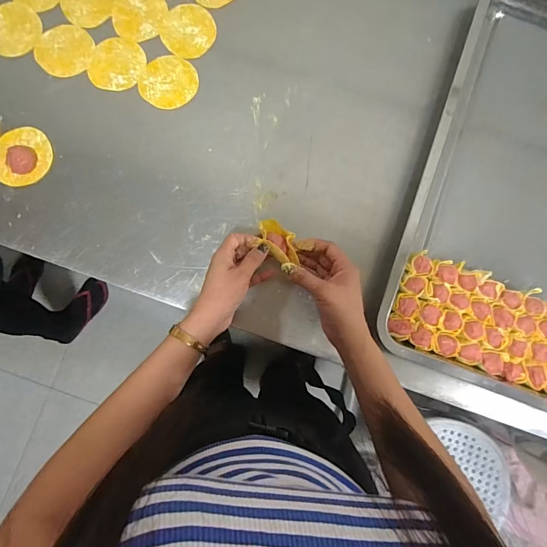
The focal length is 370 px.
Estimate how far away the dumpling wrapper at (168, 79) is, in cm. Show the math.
Opposite edges: (137, 83), (199, 83)
True size ≈ 9.0 cm
Size in pixels = 199 − 137 = 62 px
Distance = focal length × true size / size in pixels = 370 × 9.0 / 62 = 53.7 cm
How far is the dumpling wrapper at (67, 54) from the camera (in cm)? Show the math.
Opposite edges: (33, 50), (93, 50)
True size ≈ 8.8 cm
Size in pixels = 93 − 33 = 60 px
Distance = focal length × true size / size in pixels = 370 × 8.8 / 60 = 54.3 cm
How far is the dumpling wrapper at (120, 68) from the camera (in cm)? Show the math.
Opposite edges: (88, 64), (146, 64)
True size ≈ 8.5 cm
Size in pixels = 146 − 88 = 58 px
Distance = focal length × true size / size in pixels = 370 × 8.5 / 58 = 54.2 cm
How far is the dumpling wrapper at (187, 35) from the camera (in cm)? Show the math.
Opposite edges: (159, 31), (216, 31)
True size ≈ 8.6 cm
Size in pixels = 216 − 159 = 57 px
Distance = focal length × true size / size in pixels = 370 × 8.6 / 57 = 55.8 cm
